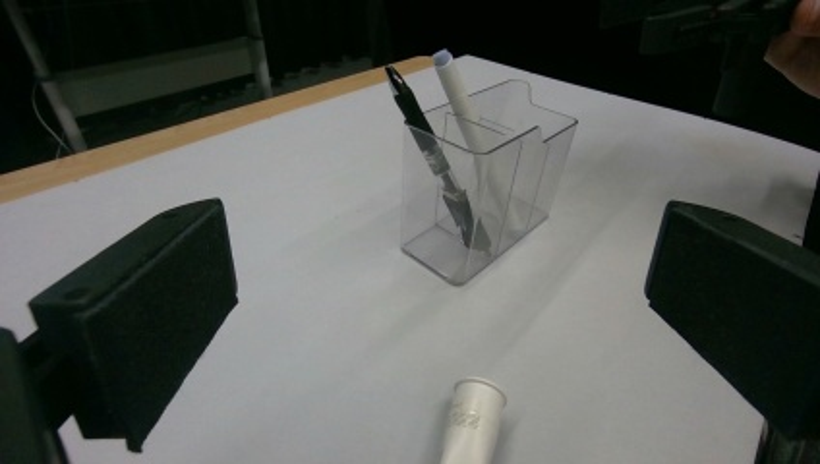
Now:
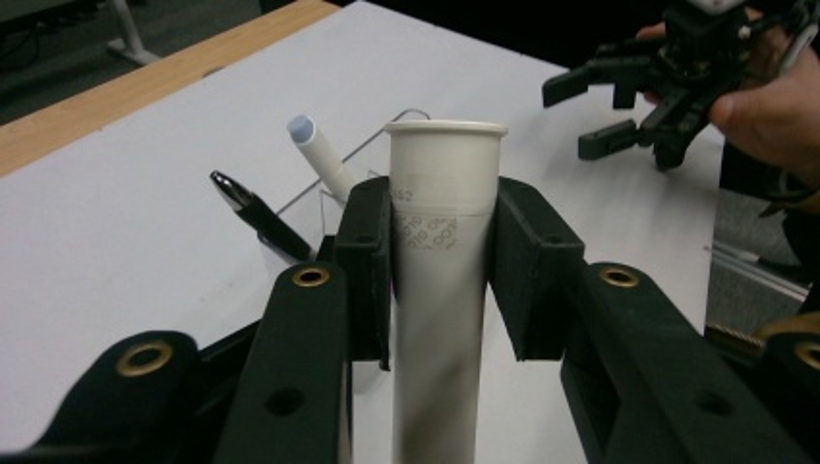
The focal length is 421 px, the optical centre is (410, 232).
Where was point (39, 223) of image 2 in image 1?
[225, 164]
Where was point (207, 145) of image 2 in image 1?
[344, 132]
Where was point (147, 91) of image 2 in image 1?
[300, 104]
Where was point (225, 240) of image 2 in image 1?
[354, 186]
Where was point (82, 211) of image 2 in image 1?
[253, 161]
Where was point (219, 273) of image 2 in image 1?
[349, 204]
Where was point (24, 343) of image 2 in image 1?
hidden
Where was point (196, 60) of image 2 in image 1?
[336, 88]
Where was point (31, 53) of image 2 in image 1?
[194, 117]
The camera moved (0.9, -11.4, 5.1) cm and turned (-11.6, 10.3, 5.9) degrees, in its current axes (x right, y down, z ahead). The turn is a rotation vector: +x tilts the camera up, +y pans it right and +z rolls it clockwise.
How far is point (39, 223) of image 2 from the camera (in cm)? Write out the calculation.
Match in image 1: (225, 164)
Lens distortion: small
Without the rotation = (225, 164) rotated by (11.6, -10.3, -5.9) degrees = (100, 87)
Shift in y = 87 - 223 = -136 px
Pixels from centre = 87 - 232 = -145 px
Depth = (focal length * move down - pixels from centre * move ahead) / shift = (421 * (-11.4) - (-145) * 5.1) / (-136) = (-4799.4 - (-739.5)) / (-136) = -4059.9 / (-136) = 29.9 cm
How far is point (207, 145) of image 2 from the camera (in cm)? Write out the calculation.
Match in image 1: (344, 132)
Lens distortion: small
Without the rotation = (344, 132) rotated by (11.6, -10.3, -5.9) degrees = (239, 41)
Shift in y = 41 - 145 = -104 px
Pixels from centre = 41 - 232 = -191 px
Depth = (focal length * move down - pixels from centre * move ahead) / shift = (421 * (-11.4) - (-191) * 5.1) / (-104) = (-4799.4 - (-974.1)) / (-104) = -3825.3 / (-104) = 36.8 cm
